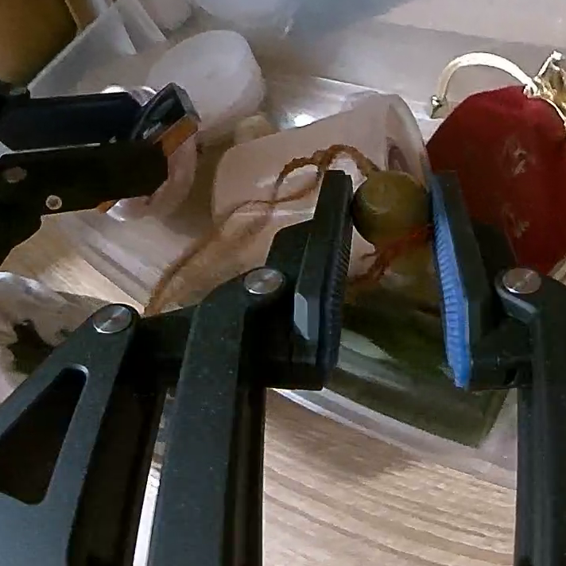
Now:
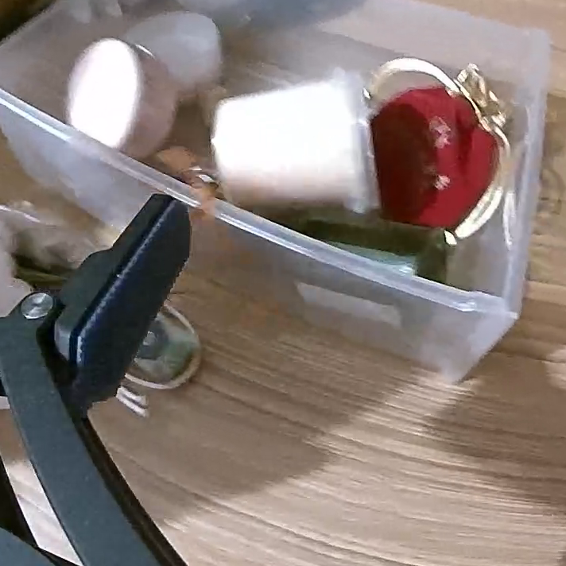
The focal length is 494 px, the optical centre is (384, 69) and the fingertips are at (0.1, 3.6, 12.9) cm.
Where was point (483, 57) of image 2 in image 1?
out of view
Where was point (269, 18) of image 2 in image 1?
[314, 21]
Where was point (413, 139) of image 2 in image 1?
[487, 166]
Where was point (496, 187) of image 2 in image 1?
out of view
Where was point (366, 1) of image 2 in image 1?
out of view
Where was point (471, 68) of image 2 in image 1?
[553, 60]
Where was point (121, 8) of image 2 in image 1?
[162, 32]
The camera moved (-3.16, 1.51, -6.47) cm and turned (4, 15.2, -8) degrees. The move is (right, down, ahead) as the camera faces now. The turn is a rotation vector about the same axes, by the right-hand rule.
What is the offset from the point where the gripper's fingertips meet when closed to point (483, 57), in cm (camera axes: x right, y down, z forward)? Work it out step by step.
Same point in image 1: out of view, so can't triangulate
Depth by eye ≈ 26.5 cm
Right of the camera = (x − centre x) × depth ÷ focal length = (483 − 384) × 26.5 ÷ 494 = 5.3 cm
Down from the camera = (y − centre y) × depth ÷ focal length = (57 − 69) × 26.5 ÷ 494 = -0.6 cm
From the fingertips = (right, down, depth) − fingertips = (5.3, -0.6, 26.5) − (0.1, 3.6, 12.9) = (5.2, -4.2, 13.6) cm
If I closed now, would that point be between the fingertips? no
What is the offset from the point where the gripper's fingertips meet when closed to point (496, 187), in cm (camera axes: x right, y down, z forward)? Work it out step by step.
Same point in image 1: out of view, so can't triangulate
Depth by eye ≈ 21.9 cm
Right of the camera ≈ 5.1 cm
Down from the camera ≈ 5.4 cm
From the fingertips = (right, down, depth) − fingertips = (5.1, 5.4, 21.9) − (0.1, 3.6, 12.9) = (5.0, 1.8, 9.0) cm
If I closed now, would that point be between the fingertips? no
